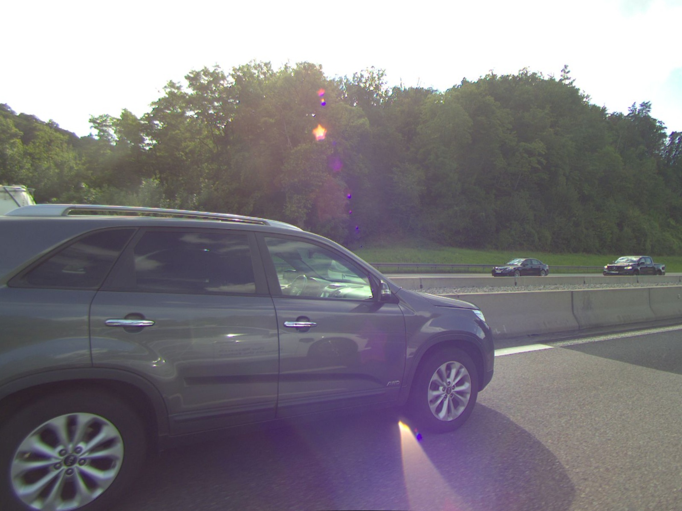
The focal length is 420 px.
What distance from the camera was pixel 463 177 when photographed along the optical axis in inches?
2482

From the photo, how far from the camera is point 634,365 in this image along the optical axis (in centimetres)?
578

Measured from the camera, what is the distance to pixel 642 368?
5.62 meters

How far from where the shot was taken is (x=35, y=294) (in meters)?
2.15

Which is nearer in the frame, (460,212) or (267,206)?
(267,206)

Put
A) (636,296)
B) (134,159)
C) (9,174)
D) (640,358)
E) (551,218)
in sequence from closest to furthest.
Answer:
1. (640,358)
2. (636,296)
3. (9,174)
4. (134,159)
5. (551,218)

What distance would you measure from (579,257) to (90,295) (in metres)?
66.0

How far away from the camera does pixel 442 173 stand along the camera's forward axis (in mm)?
59134

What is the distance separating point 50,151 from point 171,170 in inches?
590

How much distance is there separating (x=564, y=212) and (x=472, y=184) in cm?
2019

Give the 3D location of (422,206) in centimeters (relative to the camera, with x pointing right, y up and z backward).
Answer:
(1199, 695, -6100)

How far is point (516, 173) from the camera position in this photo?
76.5 metres

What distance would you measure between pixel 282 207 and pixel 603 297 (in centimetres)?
4249

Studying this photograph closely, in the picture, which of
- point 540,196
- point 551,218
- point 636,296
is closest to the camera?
point 636,296

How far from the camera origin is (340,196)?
150ft

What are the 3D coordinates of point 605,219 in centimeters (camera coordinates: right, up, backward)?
(4949, 645, -7588)

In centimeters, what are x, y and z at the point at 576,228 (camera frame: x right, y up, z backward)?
(4043, 437, -6963)

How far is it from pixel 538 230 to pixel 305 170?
4235 centimetres

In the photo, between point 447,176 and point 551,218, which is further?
point 551,218

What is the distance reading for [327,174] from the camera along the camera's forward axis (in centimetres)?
4633

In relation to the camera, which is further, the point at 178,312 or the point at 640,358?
the point at 640,358

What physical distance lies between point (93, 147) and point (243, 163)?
20097 millimetres

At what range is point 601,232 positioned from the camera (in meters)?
74.5
